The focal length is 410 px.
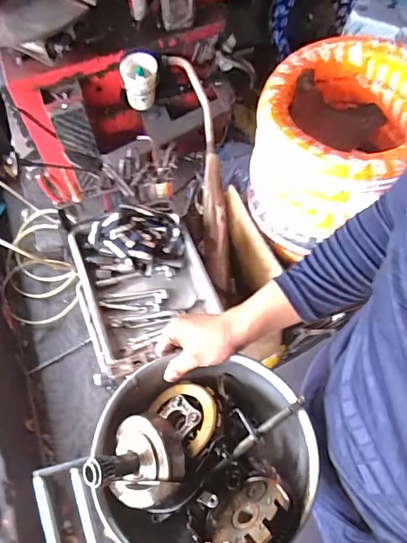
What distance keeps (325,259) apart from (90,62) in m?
1.314

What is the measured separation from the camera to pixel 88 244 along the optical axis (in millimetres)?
1305

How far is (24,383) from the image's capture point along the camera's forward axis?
1455 millimetres

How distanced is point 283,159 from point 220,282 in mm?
457

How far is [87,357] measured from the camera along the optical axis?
1.517 meters

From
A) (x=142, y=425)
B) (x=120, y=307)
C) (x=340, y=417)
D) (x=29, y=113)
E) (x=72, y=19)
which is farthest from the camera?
(x=29, y=113)

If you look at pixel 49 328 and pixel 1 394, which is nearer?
pixel 1 394

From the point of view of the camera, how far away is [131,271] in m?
1.259

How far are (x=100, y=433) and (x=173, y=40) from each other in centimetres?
142.0

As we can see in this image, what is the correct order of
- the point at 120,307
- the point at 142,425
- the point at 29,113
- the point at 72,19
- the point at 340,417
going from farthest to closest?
the point at 29,113
the point at 72,19
the point at 120,307
the point at 142,425
the point at 340,417

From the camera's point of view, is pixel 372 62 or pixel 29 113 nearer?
pixel 372 62

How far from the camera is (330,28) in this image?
2.324 meters

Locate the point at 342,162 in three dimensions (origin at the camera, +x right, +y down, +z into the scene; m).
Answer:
(0.316, -0.234, 1.030)

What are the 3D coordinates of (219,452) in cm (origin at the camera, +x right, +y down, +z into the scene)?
(1.9, 21.4, 45.2)

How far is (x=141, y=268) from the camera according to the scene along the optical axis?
4.022 feet

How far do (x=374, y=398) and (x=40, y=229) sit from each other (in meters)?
1.688

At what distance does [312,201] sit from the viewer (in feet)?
3.817

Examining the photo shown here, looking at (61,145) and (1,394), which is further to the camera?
(61,145)

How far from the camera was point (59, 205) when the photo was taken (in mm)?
1268

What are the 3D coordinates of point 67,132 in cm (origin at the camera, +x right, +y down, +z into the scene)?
(-48.3, -46.7, 154.0)

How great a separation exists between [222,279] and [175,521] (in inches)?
39.80

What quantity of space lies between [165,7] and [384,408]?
5.137ft

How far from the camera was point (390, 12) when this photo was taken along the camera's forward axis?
1.788 metres
